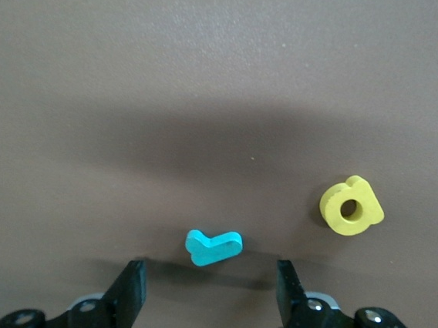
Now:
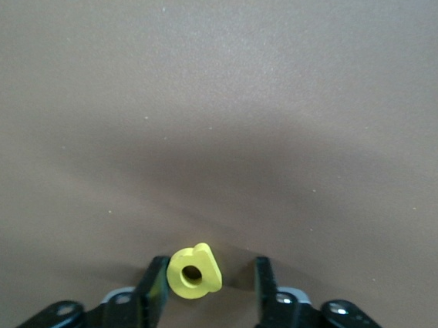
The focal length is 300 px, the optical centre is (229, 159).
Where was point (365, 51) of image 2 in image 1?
out of view
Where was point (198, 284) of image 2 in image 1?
[357, 219]
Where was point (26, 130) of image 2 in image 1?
[153, 83]
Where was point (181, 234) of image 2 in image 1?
[331, 169]
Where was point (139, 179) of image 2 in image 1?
[282, 116]
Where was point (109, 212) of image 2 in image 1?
[252, 158]
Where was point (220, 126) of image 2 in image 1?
[367, 41]
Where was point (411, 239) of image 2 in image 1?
out of view
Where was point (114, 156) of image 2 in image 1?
[252, 95]
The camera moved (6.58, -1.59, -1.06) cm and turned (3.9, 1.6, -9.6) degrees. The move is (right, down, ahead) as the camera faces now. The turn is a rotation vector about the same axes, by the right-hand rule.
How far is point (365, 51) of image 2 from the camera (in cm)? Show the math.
Same point in image 1: out of view, so can't triangulate
Depth by eye ~ 13.5 cm
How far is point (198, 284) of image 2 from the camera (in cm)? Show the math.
Same point in image 1: (357, 219)
Lens distortion: small
Without the rotation = (357, 219) rotated by (-3.9, -1.6, 9.6) degrees = (336, 260)
Parallax in x = 336 - 198 = 138 px
Pixels from centre = 336 - 229 = 107 px
Depth = (focal length * move right - pixels from centre * move ahead) / parallax = (300 * 6.58 - 107 * (-1.06)) / 138 = (1974 - (-113.42)) / 138 = 2087.42 / 138 = 15.1 cm
